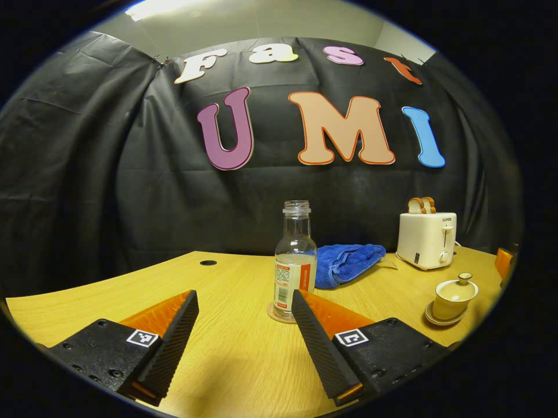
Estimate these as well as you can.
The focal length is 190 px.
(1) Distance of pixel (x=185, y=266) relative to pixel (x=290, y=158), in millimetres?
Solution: 513
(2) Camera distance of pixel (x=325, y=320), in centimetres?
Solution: 9.2
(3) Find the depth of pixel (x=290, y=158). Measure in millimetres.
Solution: 595
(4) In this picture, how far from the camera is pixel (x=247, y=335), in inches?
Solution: 7.5
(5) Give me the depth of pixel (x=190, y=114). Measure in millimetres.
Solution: 653
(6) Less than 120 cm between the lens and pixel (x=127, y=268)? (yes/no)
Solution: Yes
